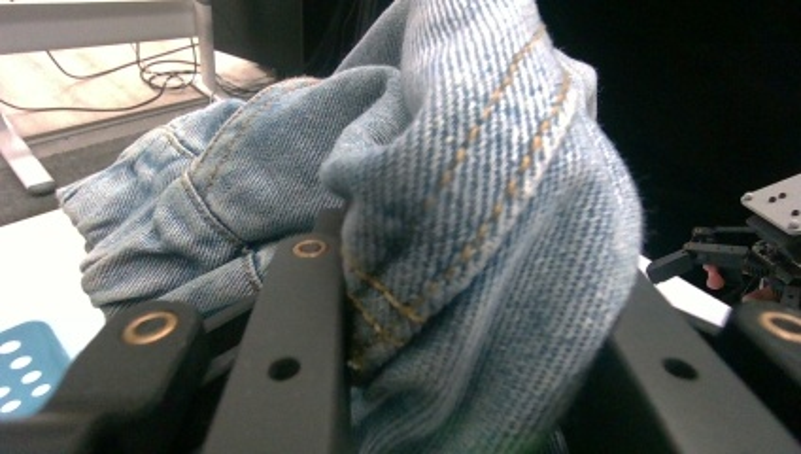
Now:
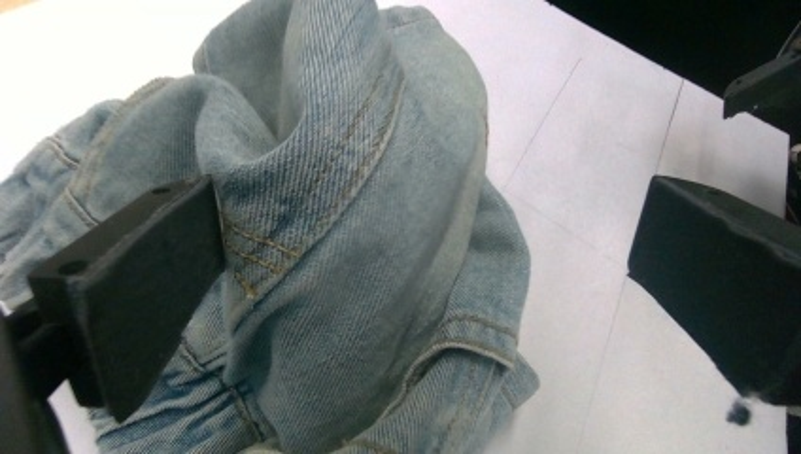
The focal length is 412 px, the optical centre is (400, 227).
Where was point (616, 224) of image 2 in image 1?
hidden
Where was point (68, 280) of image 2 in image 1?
on the gripper
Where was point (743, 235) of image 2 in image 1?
on the gripper
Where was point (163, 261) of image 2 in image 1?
on the gripper
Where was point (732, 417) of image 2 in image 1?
out of view
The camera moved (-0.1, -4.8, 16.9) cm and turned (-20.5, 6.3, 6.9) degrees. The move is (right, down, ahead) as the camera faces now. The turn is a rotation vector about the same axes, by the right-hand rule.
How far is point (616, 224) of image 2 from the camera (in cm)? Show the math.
Match in image 1: hidden, so can't triangulate
Estimated depth ≈ 27.5 cm
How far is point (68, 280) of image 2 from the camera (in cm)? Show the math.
Match in image 1: it moves with the camera, so can't triangulate
Estimated depth ≈ 5.2 cm
